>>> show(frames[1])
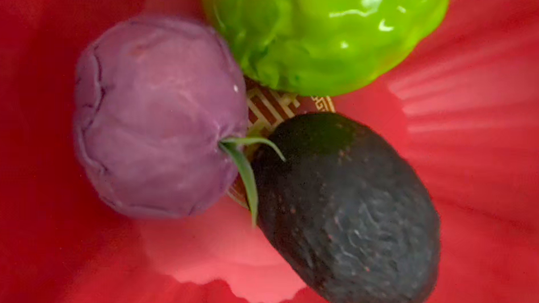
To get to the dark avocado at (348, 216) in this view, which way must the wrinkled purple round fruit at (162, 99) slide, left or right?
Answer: right
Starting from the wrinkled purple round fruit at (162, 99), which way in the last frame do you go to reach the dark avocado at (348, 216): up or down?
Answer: down
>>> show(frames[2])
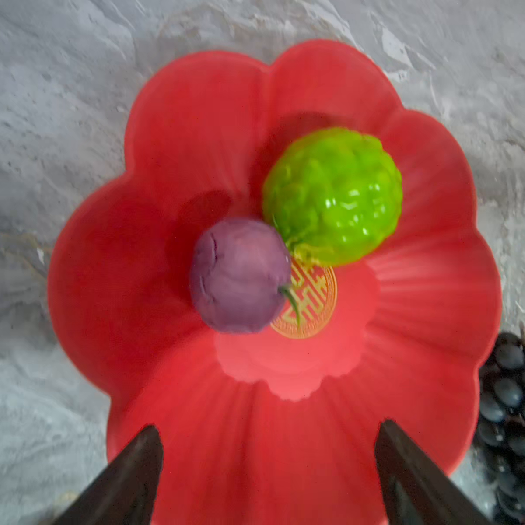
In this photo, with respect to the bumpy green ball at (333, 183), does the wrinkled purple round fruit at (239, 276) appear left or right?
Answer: left
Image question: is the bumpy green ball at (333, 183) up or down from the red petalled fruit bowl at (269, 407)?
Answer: up
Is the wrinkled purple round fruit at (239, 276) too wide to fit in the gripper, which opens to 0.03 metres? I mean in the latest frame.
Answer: Yes
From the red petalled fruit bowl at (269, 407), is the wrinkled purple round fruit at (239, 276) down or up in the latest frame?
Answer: up
